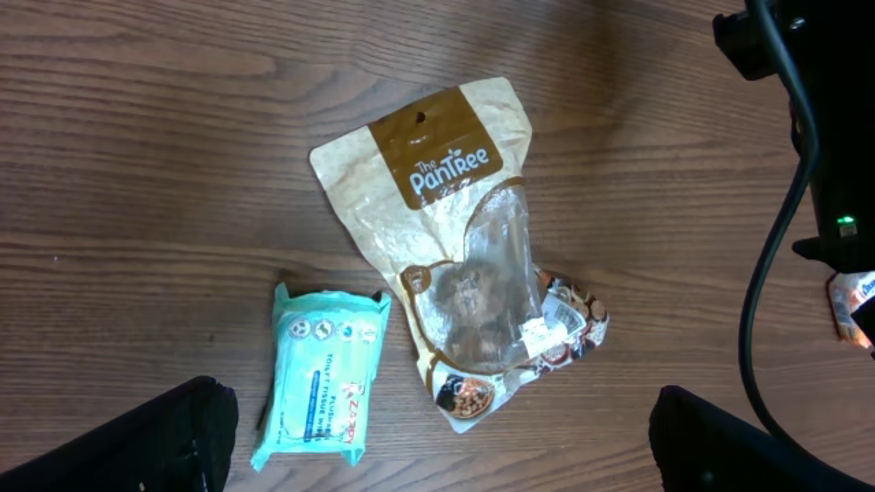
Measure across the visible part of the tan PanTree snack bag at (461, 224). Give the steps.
Actual size ~ 21.0 cm
Edges: (403, 108), (536, 374)
Size in pixels = sqrt((536 - 403)**2 + (374 - 108)**2) = 297 px
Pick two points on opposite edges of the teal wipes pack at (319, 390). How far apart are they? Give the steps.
Actual size ~ 10.7 cm
Edges: (311, 452), (333, 293)
Size in pixels = sqrt((333 - 311)**2 + (452 - 293)**2) = 161 px
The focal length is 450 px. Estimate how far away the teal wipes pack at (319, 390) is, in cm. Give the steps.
Depth = focal length * actual size / size in pixels = 450 * 10.7 / 161 = 29.9 cm
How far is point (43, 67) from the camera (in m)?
0.248
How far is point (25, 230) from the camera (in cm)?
25.7
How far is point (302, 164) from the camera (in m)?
0.294
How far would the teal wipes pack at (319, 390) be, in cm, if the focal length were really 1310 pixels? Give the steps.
Depth = focal length * actual size / size in pixels = 1310 * 10.7 / 161 = 87.1 cm
